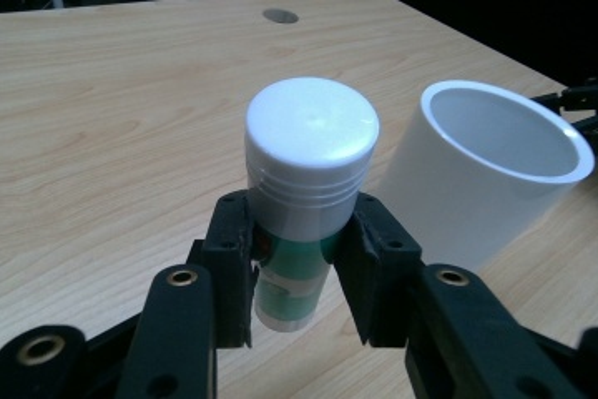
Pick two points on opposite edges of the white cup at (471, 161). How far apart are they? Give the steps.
True span ≈ 8.2 cm
Edge pixels: (420, 103), (527, 226)
Span in pixels = sqrt((527 - 420)^2 + (226 - 103)^2) = 163 px
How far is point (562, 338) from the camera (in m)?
0.21
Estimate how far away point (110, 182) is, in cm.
24.8
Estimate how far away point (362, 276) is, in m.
0.08
